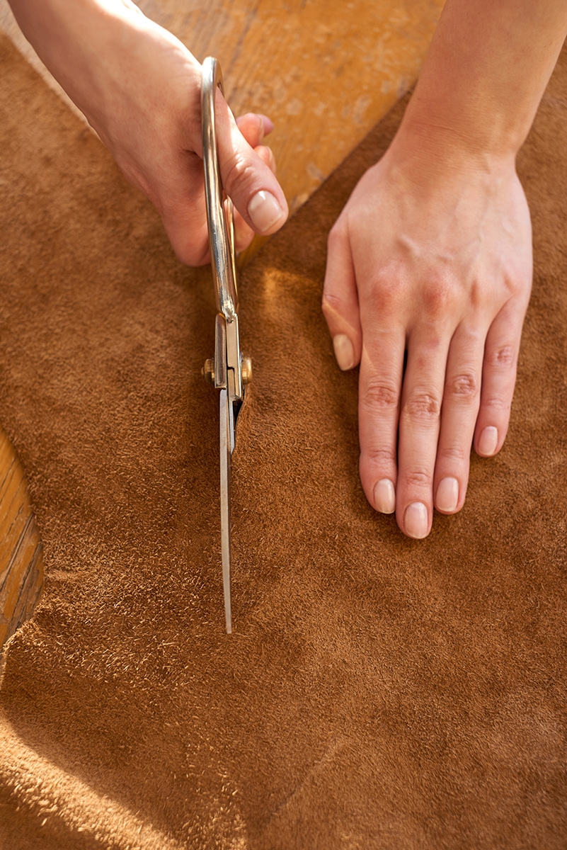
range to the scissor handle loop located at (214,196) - 325 mm
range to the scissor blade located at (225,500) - 339 mm
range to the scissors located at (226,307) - 339 mm
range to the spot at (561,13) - 375 mm
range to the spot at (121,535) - 368 mm
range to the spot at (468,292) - 411 mm
